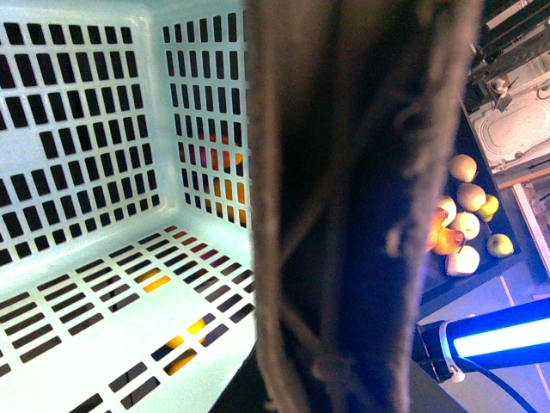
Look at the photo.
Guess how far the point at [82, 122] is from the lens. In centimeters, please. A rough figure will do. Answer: Somewhere near 27 centimeters.
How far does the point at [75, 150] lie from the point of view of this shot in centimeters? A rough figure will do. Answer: I'd estimate 27 centimeters.
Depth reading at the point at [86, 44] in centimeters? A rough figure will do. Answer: Approximately 25 centimeters.
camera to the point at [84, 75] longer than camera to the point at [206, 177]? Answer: no
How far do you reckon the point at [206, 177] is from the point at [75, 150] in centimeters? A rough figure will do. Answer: About 11 centimeters, straight-line.
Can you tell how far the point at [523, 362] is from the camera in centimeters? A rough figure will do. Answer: Somewhere near 31 centimeters.
